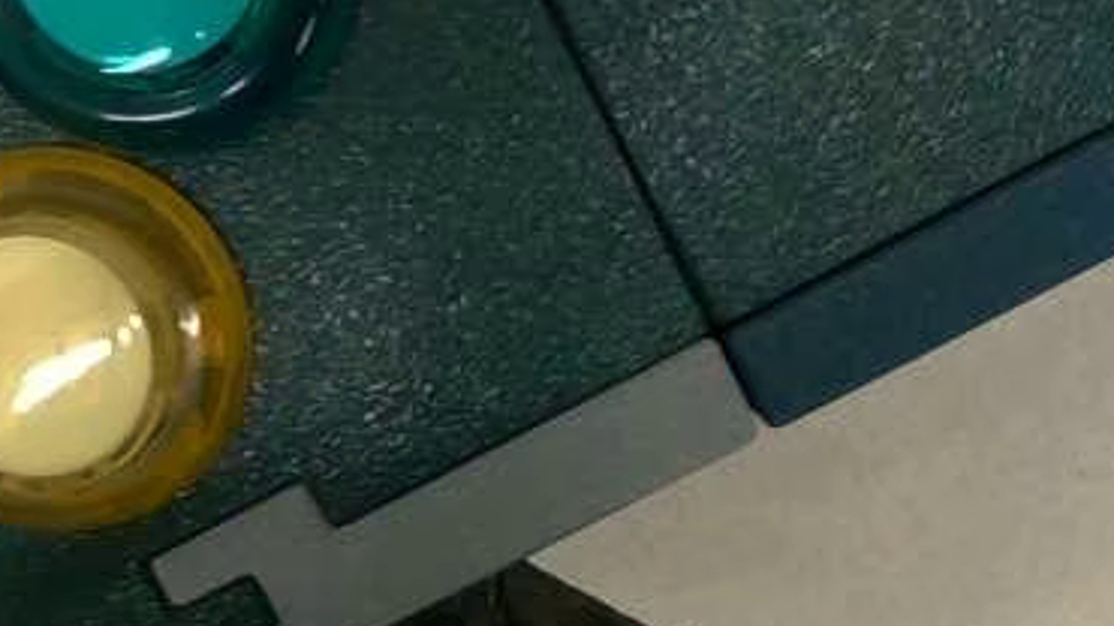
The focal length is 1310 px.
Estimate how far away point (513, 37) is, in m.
0.110
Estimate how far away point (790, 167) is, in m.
0.112
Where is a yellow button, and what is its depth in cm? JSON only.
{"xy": [52, 335], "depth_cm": 10.7}
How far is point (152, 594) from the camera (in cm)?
12.2
